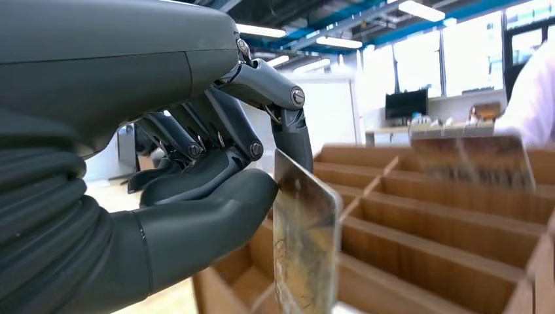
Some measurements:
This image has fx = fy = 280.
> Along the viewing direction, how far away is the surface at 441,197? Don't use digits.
Sixteen centimetres
